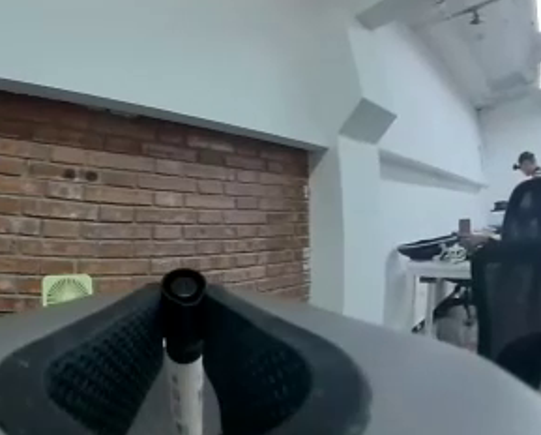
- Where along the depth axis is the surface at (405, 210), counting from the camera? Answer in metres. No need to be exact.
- 2.3 m
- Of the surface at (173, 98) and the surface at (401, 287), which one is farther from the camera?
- the surface at (401, 287)
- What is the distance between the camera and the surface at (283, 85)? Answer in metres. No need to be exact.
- 1.2 m
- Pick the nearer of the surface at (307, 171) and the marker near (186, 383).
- the marker near (186, 383)
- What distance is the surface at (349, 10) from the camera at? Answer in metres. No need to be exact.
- 1.3 m
